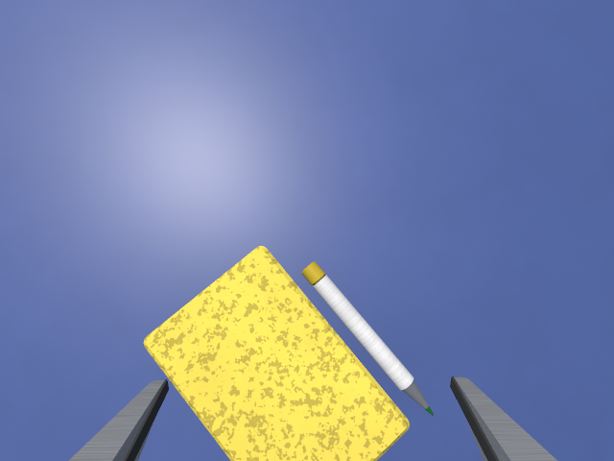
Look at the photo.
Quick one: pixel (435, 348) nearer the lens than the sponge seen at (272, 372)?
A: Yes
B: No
B
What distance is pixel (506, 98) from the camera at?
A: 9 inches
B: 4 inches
A
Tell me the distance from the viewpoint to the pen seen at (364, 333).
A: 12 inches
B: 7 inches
B
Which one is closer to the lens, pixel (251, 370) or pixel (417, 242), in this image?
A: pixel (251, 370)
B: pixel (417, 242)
A
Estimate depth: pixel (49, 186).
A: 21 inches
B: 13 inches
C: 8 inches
C
